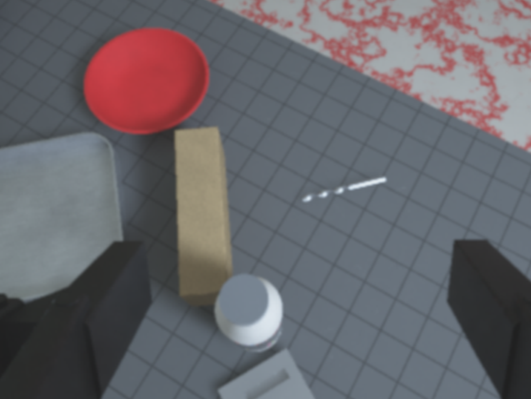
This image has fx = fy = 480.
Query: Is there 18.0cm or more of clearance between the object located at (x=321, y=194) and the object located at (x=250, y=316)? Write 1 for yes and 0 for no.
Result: 0
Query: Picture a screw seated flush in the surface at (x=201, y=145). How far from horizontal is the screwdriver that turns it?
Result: Approx. 90 deg
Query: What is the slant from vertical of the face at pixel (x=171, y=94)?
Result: Approx. 90 deg
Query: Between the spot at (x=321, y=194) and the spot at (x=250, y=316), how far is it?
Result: Approx. 19.8cm
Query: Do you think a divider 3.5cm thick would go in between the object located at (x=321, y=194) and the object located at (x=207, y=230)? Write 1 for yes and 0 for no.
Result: 1
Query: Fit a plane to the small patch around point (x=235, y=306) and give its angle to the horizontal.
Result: Approx. 0 deg
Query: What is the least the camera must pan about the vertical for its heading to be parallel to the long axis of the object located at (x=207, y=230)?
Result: Approx. 1 deg
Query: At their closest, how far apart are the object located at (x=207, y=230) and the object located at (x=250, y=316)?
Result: Approx. 0.4cm
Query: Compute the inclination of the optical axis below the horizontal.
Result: Approx. 69 deg
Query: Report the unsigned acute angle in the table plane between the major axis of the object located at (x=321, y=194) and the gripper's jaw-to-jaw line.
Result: Approx. 15 deg
